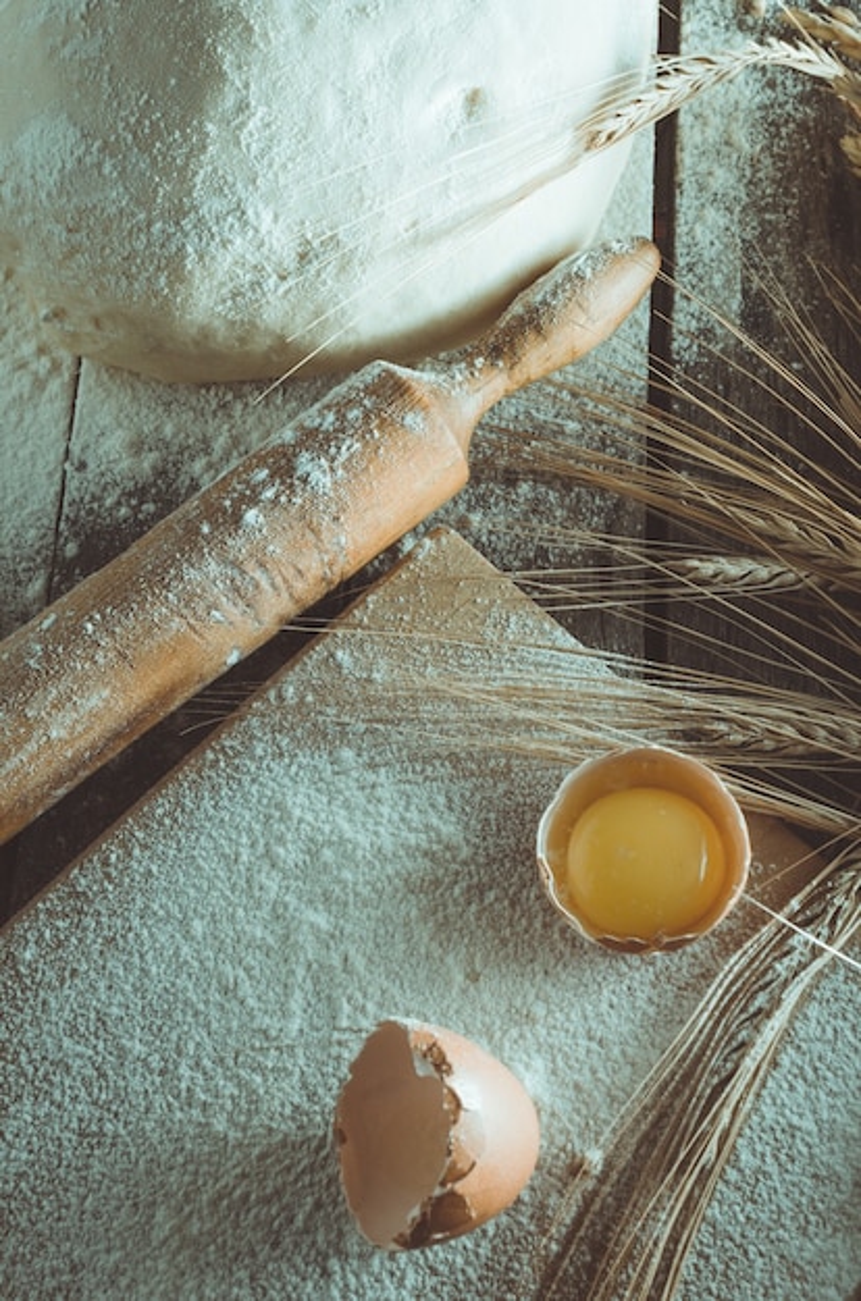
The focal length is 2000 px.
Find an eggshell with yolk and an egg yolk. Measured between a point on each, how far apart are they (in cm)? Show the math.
Eggshell with yolk: pixel (635, 778), depth ≈ 41.5 cm
Egg yolk: pixel (643, 863), depth ≈ 40.9 cm
Offset across the image ≈ 1.7 cm
Depth offset = 41.5 − 40.9 = 0.6 cm
Distance = √(offset across the image² + depth offset²) = √(1.7² + 0.6²) = 1.8 cm
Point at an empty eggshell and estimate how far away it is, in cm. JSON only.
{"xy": [431, 1135], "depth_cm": 37.8}
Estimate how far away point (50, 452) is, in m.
0.47
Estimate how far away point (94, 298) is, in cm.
43.0
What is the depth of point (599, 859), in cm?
41.2
